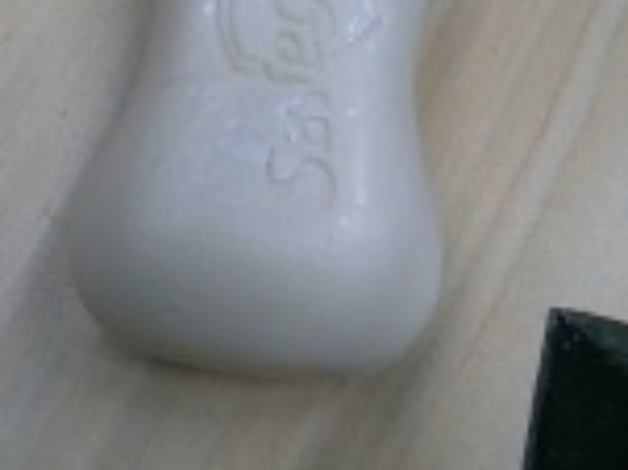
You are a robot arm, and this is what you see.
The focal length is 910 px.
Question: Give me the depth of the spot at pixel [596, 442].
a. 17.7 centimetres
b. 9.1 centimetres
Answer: b

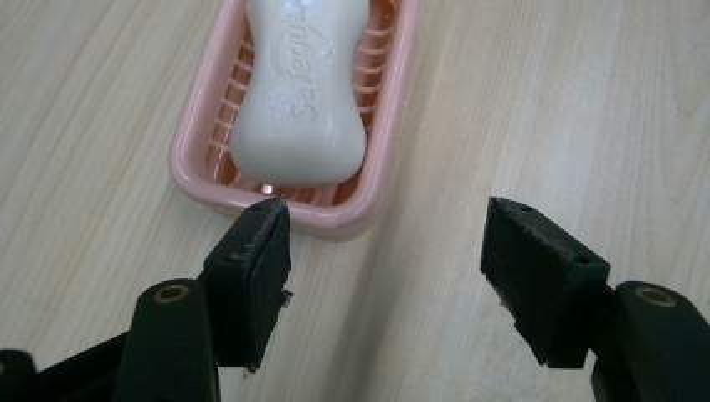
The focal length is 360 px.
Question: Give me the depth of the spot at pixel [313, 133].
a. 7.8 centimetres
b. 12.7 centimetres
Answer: b

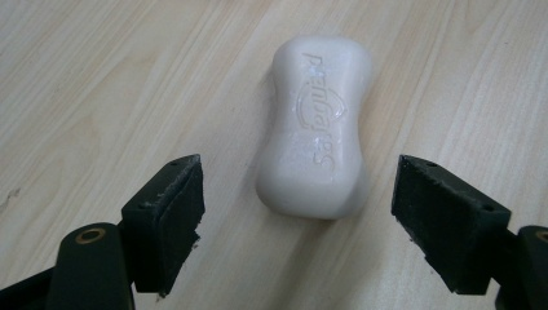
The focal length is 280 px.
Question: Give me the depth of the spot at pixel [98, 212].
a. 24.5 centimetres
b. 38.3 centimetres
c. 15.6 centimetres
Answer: c

